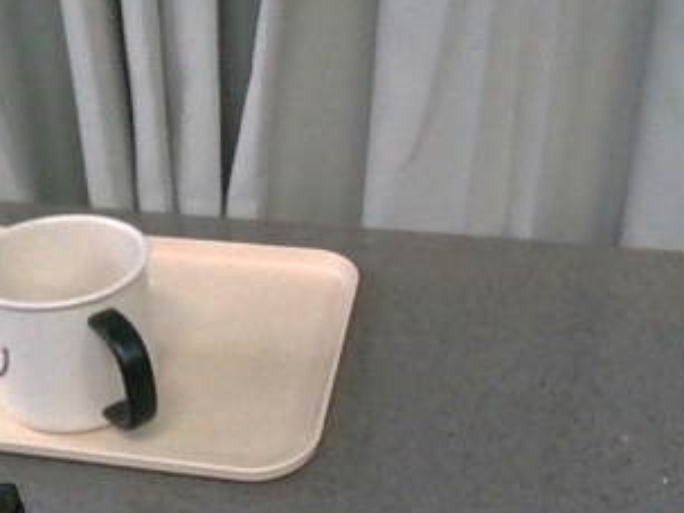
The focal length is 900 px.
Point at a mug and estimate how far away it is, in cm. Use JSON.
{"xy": [55, 282], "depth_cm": 50.8}
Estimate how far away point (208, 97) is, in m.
0.647
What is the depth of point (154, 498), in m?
0.441
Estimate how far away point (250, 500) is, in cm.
43.9
